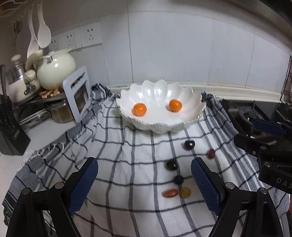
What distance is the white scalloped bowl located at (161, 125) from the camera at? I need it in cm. 30.5 centimetres
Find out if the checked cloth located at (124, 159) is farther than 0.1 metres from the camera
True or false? true
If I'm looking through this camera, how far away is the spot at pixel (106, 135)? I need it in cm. 38.3 centimetres
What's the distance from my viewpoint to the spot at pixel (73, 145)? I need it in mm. 346 millimetres
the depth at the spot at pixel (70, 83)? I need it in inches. 13.5 inches
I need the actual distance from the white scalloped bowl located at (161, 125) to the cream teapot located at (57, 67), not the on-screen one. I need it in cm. 37.5 centimetres
